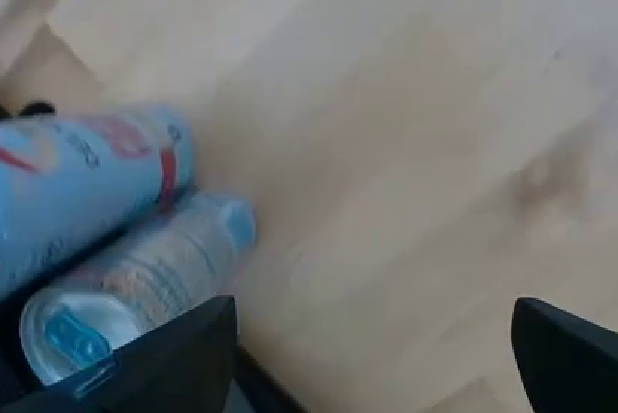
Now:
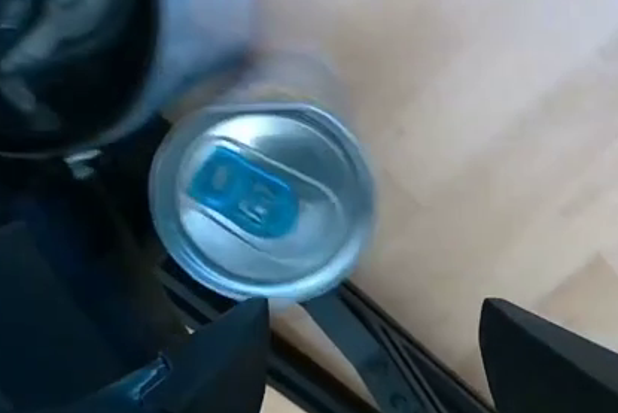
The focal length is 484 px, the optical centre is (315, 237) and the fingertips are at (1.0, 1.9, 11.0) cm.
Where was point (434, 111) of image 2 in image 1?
[330, 239]
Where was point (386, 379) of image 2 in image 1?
out of view
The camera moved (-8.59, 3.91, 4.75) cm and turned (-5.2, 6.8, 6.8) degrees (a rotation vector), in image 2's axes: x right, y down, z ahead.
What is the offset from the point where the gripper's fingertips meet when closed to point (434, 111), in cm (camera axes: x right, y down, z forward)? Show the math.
Same point in image 1: (330, 239)
Lens distortion: small
Without the rotation = (330, 239) rotated by (5.2, -6.8, -6.8) degrees = (270, 197)
Disparity in x = 270 - 434 = -164 px
Pixels from centre = 270 - 315 = -45 px
Depth = (focal length * move right - pixels from centre * move ahead) / disparity = (484 * (-8.59) - (-45) * 4.75) / (-164) = (-4157.56 - (-213.75)) / (-164) = -3943.81 / (-164) = 24.0 cm
Right of the camera = (x - centre x) * depth / focal length = (434 - 315) * 24.0 / 484 = 5.9 cm
Down from the camera = (y - centre y) * depth / focal length = (111 - 237) * 24.0 / 484 = -6.2 cm
Offset = (right, down, depth) - fingertips = (5.9, -6.2, 24.0) - (1.0, 1.9, 11.0) = (4.9, -8.1, 13.0) cm
If I closed now, would that point be between the fingertips? no
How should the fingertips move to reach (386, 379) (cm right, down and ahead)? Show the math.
Same point in image 1: out of view, so can't triangulate
Depth ~ 24.1 cm
Right of the camera = (x - centre x) * depth / focal length = (386 - 315) * 24.1 / 484 = 3.5 cm
Down from the camera = (y - centre y) * depth / focal length = (379 - 237) * 24.1 / 484 = 7.1 cm
Offset = (right, down, depth) - fingertips = (3.5, 7.1, 24.1) - (1.0, 1.9, 11.0) = (2.5, 5.2, 13.1) cm
If I closed now, would that point be between the fingertips? no
